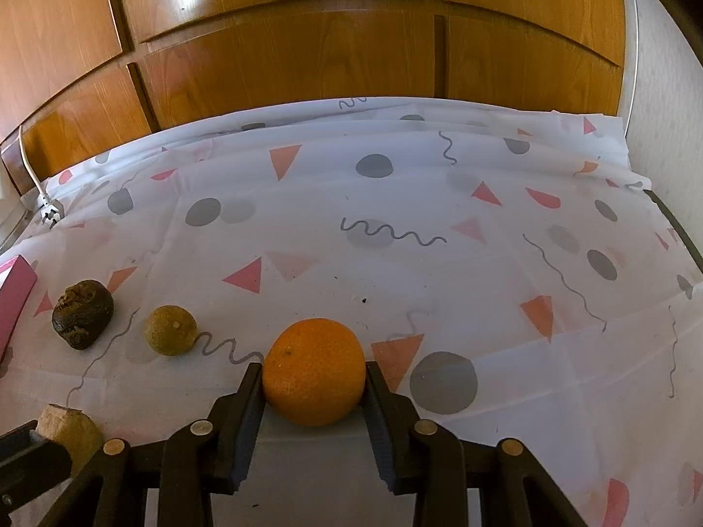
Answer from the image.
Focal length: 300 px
1. In a mirrored, selfie-style preview of this shot, which way from the orange near 314,373 is the small yellow-green round fruit near 170,327: left or right?
Right
2. If this picture were rotated 180 degrees, would the orange near 314,373 end up to the left or right of the small yellow-green round fruit near 170,327?
Left
